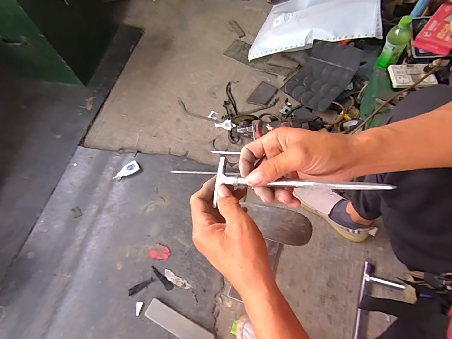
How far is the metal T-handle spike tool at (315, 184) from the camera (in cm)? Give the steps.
Edges: (212, 206), (395, 186)
Real span across the line of sight: about 20.2 cm
Span in pixels = sqrt((395 - 212)^2 + (206 - 186)^2) = 184 px
Focal length: about 250 px
Depth = focal length * real span / span in pixels = 250 * 20.2 / 184 = 27.4 cm
